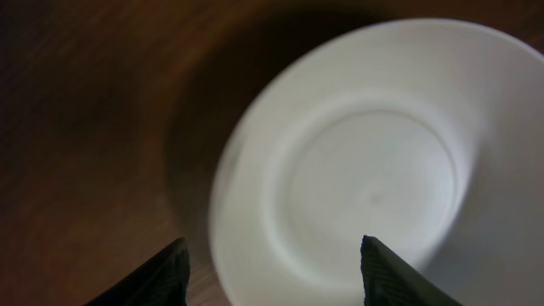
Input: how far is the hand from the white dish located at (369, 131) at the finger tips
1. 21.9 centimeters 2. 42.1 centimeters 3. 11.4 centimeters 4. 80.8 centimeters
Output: 3. 11.4 centimeters
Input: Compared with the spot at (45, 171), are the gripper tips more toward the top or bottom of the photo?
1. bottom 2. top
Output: 1. bottom
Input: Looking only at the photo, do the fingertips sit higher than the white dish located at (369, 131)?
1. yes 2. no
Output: 2. no
